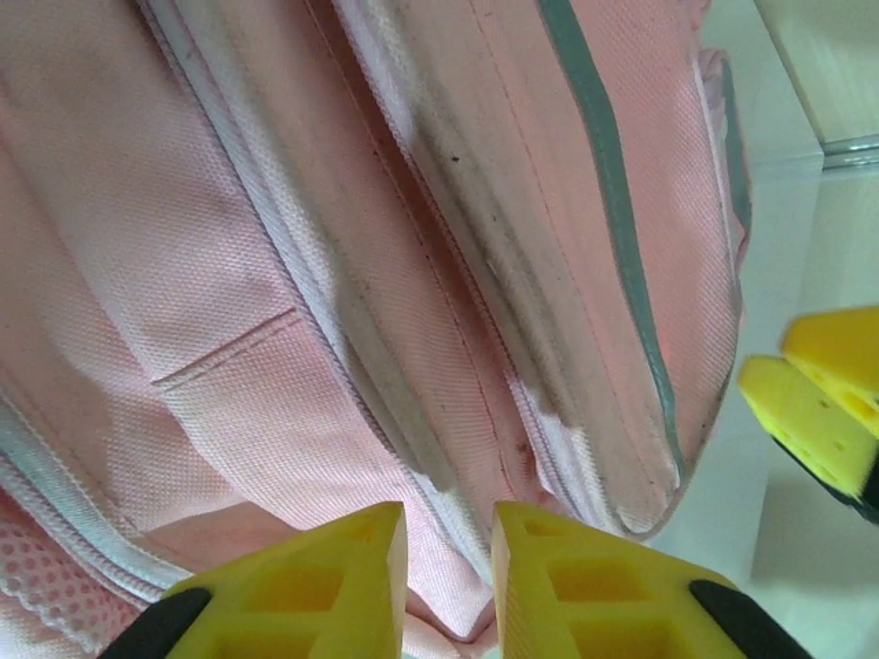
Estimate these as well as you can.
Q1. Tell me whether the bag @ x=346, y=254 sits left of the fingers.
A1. yes

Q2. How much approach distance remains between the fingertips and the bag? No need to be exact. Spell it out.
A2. two centimetres

